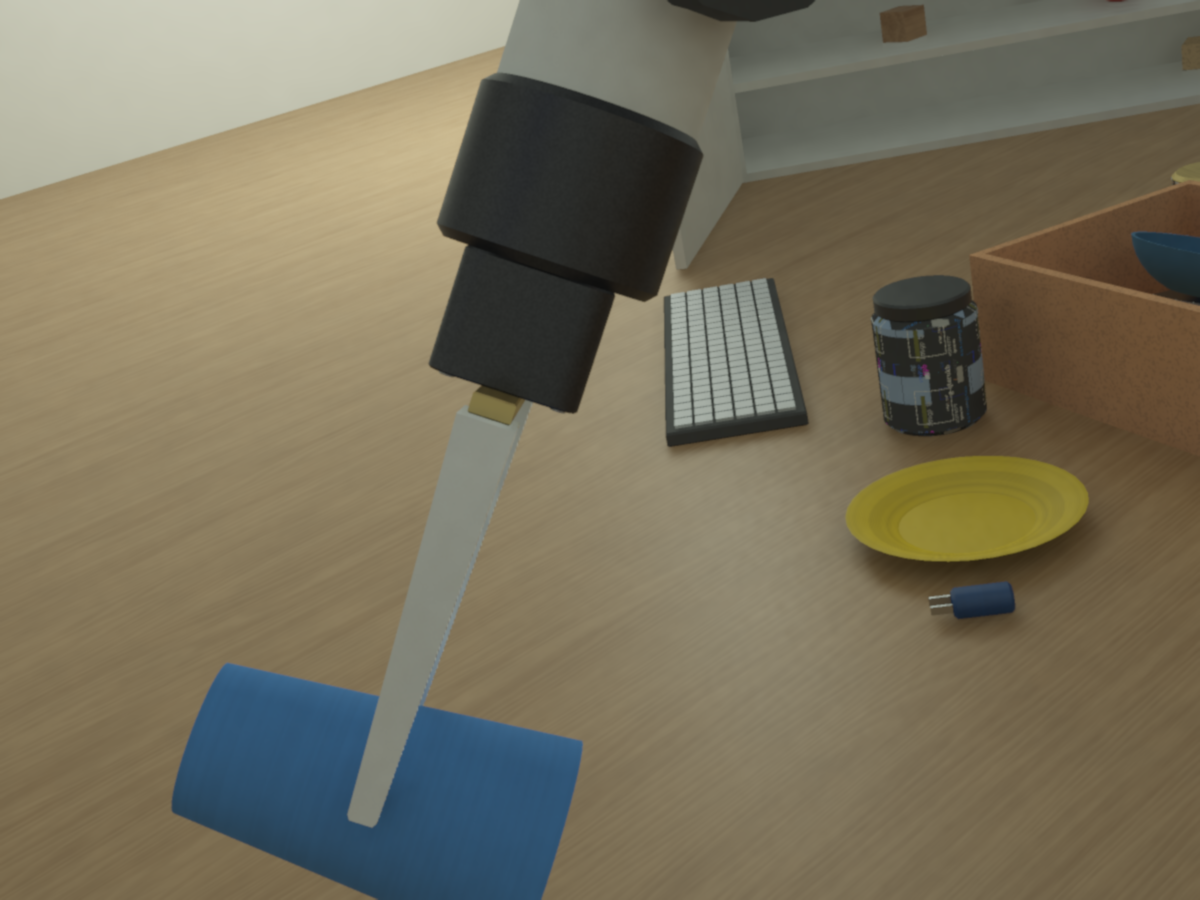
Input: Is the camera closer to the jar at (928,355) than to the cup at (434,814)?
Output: no
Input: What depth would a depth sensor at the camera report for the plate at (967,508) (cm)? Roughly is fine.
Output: 119
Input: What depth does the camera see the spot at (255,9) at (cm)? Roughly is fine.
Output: 386
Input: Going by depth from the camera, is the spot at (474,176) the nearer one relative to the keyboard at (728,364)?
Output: yes
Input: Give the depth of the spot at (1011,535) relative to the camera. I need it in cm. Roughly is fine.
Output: 114
